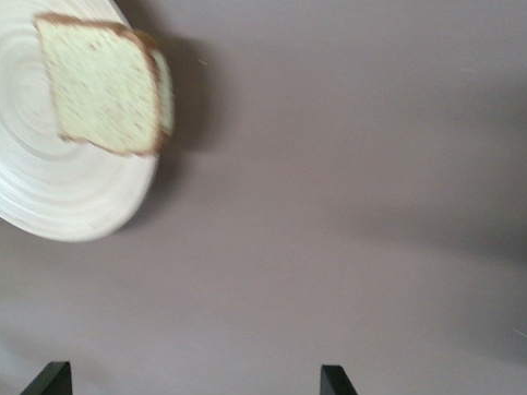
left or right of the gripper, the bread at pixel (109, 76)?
The answer is left.
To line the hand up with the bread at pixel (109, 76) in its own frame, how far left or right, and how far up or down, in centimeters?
It's 8.8 centimeters to the left and 15.9 centimeters up in the gripper's frame.
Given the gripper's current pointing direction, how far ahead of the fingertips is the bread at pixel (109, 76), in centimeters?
About 21.8 centimeters.
